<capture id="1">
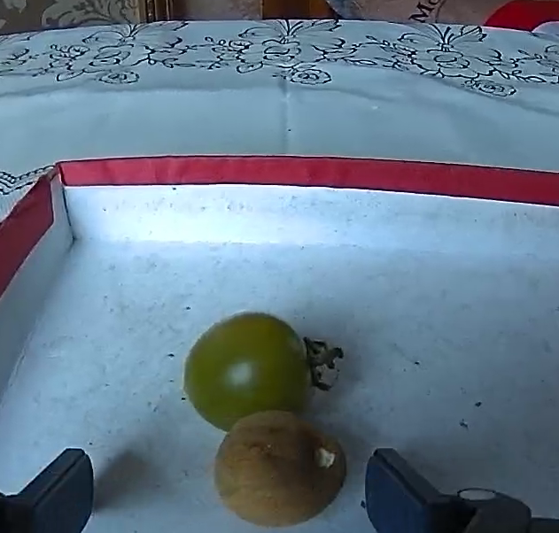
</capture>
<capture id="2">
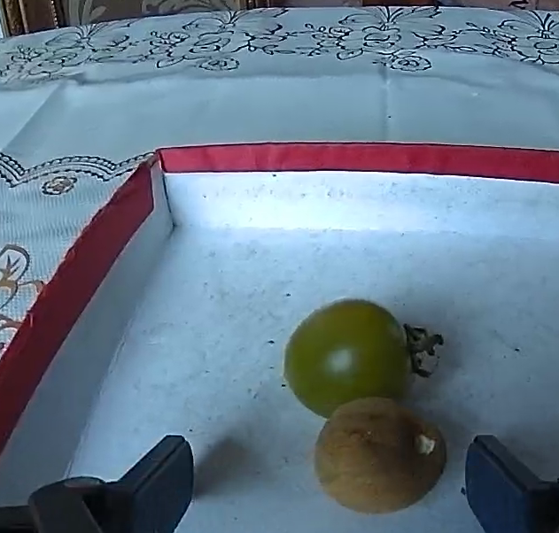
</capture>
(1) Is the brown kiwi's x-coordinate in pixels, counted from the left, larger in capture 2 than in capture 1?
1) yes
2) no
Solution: 1
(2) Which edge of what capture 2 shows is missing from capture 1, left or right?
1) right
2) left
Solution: 2
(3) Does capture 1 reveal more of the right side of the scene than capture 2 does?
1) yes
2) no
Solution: 1
